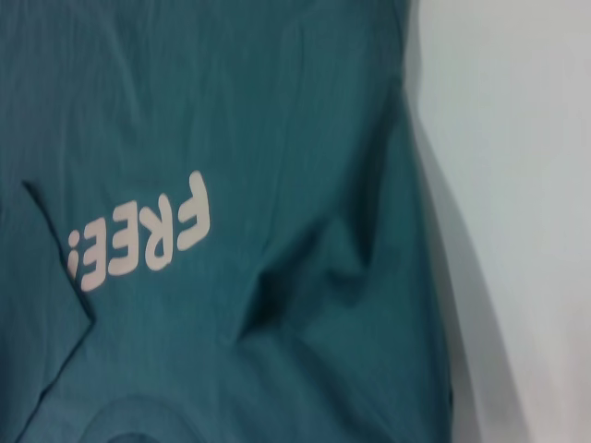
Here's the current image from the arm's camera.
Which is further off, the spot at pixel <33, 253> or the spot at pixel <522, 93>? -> spot at pixel <33, 253>
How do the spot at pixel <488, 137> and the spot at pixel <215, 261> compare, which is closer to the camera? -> spot at pixel <488, 137>
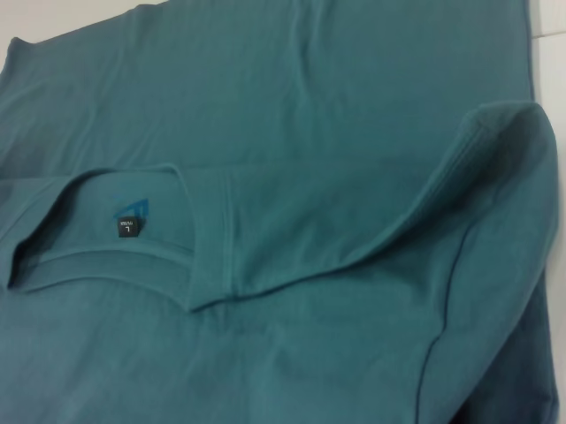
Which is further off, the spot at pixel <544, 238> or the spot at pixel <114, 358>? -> spot at pixel <114, 358>
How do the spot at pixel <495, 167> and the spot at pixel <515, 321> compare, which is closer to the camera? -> spot at pixel <515, 321>
